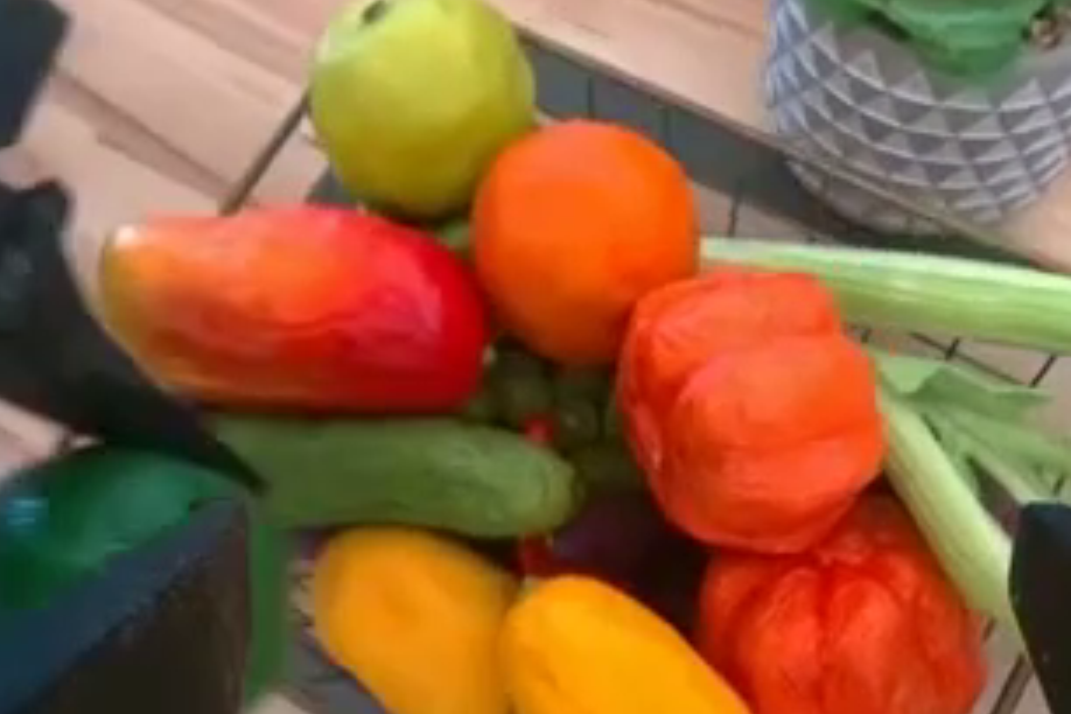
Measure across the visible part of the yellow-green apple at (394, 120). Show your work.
Real size ≈ 7.3 cm
Edges: (341, 184), (491, 4)
Apparent size = √((491 − 341)² + (184 − 4)²) = 234 px
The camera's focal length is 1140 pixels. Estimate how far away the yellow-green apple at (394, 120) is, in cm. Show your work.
Depth = focal length × real size / apparent size = 1140 × 7.3 / 234 = 35.6 cm
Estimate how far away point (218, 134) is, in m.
0.54
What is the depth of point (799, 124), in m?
0.43
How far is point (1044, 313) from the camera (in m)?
0.31
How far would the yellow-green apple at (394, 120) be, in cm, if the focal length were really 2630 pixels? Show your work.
Depth = focal length × real size / apparent size = 2630 × 7.3 / 234 = 82.0 cm
